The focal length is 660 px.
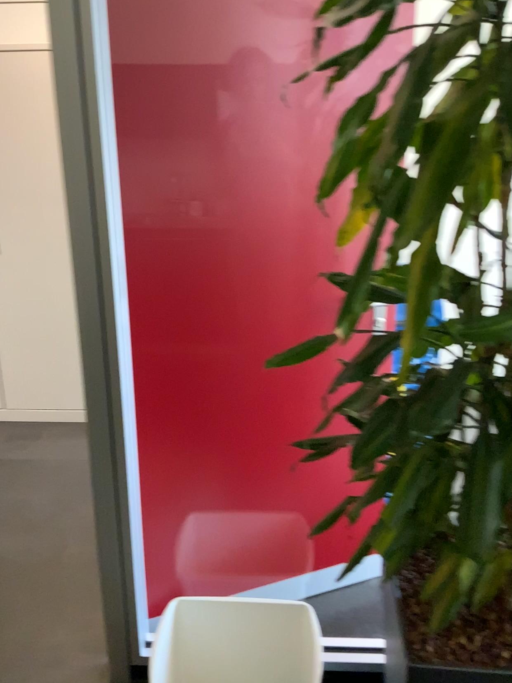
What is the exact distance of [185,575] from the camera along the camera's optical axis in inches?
83.2

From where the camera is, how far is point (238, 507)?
210 cm

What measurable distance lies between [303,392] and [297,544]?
0.56m

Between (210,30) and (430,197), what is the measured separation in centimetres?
115

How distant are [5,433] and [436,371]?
9.64 ft

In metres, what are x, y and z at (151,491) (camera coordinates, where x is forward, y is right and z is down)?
(1.96, -0.31, 0.44)

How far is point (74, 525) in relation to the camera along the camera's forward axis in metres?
2.65

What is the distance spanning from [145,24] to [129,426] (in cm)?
105

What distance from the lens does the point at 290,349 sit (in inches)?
43.5

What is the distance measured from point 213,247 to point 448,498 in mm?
1008

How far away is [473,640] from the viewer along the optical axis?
1130 millimetres

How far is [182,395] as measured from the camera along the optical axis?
190 cm

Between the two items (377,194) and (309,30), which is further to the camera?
(309,30)

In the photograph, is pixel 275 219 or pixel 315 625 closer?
pixel 275 219

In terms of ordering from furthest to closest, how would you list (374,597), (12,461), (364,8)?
(12,461) → (374,597) → (364,8)

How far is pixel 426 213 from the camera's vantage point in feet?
2.27

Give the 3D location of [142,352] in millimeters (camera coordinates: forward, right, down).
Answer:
(1815, -315, 31)

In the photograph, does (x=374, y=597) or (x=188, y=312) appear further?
(x=374, y=597)

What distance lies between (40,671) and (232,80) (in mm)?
1788

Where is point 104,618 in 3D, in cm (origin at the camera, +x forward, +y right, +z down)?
(190, -43, 79)

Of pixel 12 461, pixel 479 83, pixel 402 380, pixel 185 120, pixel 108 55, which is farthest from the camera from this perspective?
pixel 12 461

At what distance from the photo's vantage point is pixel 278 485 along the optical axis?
2.13 metres

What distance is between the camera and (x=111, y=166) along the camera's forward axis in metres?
1.50
